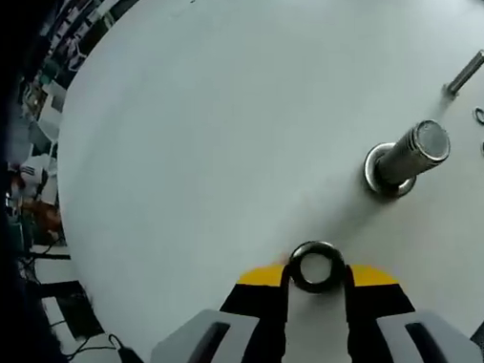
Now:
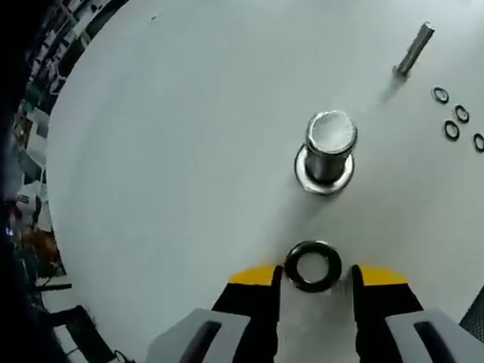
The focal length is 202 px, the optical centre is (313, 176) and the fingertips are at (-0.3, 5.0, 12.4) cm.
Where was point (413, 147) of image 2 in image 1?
[458, 162]
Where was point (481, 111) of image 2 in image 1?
out of view
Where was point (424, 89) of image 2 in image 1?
[467, 109]
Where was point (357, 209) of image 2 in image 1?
[395, 217]
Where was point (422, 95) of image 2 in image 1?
[465, 114]
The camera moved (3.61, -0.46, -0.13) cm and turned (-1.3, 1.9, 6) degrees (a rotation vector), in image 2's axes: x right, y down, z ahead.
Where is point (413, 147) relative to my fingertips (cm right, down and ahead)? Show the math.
In image 1: (458, 162)
Lens distortion: too large to triangulate
Depth ≈ 13.7 cm
Right of the camera ≈ 7.5 cm
Down from the camera ≈ -2.2 cm
From the fingertips = (right, down, depth) - fingertips = (7.5, -2.2, 13.7) - (-0.3, 5.0, 12.4) = (7.8, -7.2, 1.3) cm
Between the fingers? no
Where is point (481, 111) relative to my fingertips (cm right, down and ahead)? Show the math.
In image 1: out of view, so can't triangulate
Depth ≈ 14.5 cm
Right of the camera ≈ 17.1 cm
Down from the camera ≈ -6.6 cm
From the fingertips = (right, down, depth) - fingertips = (17.1, -6.6, 14.5) - (-0.3, 5.0, 12.4) = (17.4, -11.6, 2.1) cm
Between the fingers? no
